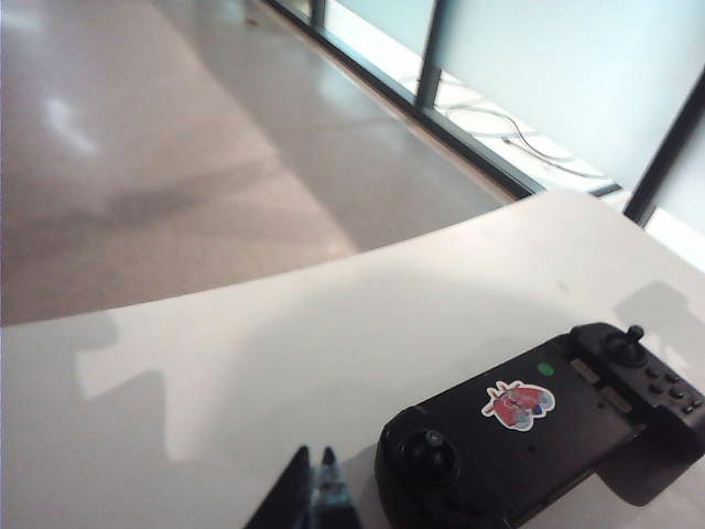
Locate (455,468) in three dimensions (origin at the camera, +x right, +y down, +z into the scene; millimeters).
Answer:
(50, 109, 270)

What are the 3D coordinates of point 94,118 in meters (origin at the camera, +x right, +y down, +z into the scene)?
(-1.004, -0.552, 1.884)

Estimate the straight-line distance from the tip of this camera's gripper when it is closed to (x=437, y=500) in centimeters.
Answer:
18.8

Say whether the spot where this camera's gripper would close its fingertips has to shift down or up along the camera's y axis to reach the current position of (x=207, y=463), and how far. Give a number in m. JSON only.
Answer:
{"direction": "down", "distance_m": 0.078}

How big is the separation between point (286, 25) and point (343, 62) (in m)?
0.580

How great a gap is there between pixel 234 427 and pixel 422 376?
0.445 ft

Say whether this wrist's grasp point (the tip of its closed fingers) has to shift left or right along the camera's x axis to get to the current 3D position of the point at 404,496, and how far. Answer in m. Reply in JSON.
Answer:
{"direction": "right", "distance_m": 0.032}

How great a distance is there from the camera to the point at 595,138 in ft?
5.074

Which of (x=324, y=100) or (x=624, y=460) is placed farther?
(x=324, y=100)

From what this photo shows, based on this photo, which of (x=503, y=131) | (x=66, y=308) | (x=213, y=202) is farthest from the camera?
(x=503, y=131)

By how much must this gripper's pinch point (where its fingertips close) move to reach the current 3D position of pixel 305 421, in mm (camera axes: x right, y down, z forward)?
(-27, 63, 229)

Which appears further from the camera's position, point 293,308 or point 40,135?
point 40,135

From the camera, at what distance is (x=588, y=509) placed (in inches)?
12.12

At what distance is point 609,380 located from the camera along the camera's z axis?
34.2 cm

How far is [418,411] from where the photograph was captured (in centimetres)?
29.3

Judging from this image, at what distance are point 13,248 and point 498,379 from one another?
1435 mm

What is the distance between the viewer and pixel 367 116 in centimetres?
222.8

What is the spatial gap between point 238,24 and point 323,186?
1651 millimetres

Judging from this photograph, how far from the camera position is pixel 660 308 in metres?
0.461

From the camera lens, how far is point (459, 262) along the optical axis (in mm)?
469

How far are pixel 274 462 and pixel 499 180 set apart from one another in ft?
5.742

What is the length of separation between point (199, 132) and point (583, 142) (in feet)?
4.483

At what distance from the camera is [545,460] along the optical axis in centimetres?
29.6

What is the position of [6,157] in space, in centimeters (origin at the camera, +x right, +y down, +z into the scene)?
(-116.1, -35.5, 163.5)

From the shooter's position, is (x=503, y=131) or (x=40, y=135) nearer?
(x=40, y=135)

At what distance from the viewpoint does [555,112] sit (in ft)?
5.412

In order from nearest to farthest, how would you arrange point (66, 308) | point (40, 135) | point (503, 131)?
1. point (66, 308)
2. point (40, 135)
3. point (503, 131)
